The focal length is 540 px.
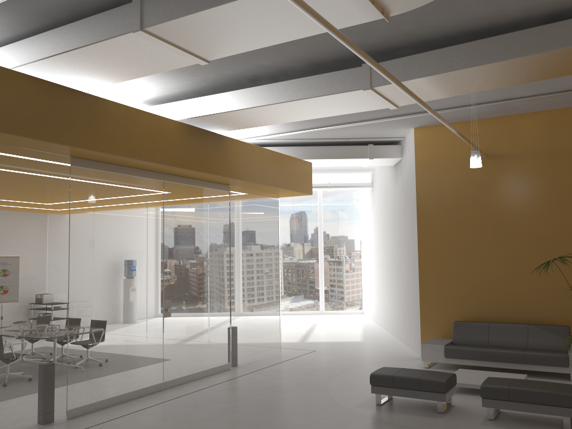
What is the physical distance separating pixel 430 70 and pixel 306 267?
12.9m

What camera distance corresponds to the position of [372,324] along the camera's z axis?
1563 centimetres

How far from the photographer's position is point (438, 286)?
34.3ft

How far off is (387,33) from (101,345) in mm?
5349

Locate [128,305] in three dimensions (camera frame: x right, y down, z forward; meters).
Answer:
(-2.22, 1.28, 7.68)

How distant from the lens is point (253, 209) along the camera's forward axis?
10.5 meters

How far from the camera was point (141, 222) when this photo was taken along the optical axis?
26.2 ft

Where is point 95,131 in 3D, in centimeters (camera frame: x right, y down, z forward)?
(-234, -102, 670)

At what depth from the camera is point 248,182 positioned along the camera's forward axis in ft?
31.4

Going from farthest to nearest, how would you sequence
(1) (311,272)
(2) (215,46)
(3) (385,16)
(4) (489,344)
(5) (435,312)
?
(1) (311,272) > (5) (435,312) > (4) (489,344) > (2) (215,46) > (3) (385,16)

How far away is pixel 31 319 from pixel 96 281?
3.35 ft

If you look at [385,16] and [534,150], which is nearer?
[385,16]

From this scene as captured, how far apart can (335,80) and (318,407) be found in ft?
13.9

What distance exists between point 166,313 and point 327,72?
4.28 metres

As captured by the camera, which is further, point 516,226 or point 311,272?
point 311,272

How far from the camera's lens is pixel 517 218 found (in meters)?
9.81

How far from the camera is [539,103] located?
9.25m

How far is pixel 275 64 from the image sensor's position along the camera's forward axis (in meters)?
7.20

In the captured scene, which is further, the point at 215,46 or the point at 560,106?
the point at 560,106

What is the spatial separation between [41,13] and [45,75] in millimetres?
911

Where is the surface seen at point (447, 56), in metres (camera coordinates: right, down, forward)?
(1.84, -1.81, 6.23)

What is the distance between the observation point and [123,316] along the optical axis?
758cm

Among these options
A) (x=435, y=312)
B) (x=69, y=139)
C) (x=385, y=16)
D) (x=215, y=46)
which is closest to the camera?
(x=385, y=16)
